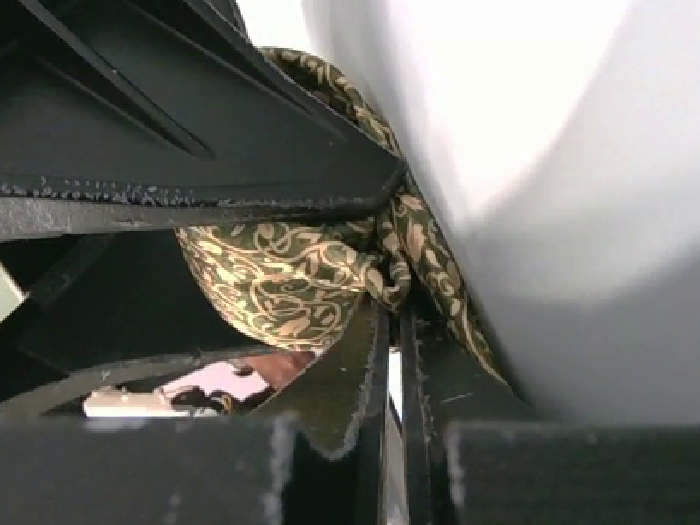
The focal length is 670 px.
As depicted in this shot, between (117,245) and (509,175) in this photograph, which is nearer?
(509,175)

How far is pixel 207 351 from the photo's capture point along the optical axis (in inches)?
7.36

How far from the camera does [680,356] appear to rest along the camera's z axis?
0.064 metres

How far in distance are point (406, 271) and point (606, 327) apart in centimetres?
5.7

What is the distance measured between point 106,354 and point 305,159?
9.2cm

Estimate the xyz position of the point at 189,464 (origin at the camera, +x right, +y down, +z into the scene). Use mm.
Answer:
(-8, 10, 35)

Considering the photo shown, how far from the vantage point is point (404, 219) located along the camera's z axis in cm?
13.0

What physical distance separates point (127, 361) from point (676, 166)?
0.162 metres

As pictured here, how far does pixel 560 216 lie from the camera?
0.078 meters

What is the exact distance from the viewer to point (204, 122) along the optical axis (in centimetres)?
12.9

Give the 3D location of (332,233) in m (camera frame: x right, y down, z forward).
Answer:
(-0.003, -0.006, 0.132)

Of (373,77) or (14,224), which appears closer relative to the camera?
(14,224)

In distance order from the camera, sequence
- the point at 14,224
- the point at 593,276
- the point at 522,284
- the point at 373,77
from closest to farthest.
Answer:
the point at 593,276 < the point at 522,284 < the point at 14,224 < the point at 373,77

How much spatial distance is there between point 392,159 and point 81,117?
0.059 meters

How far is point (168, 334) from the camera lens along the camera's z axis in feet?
0.622

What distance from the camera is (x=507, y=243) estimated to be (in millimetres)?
99

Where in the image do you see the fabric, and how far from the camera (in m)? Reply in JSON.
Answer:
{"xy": [284, 277], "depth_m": 0.134}

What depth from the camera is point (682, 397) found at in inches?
2.61
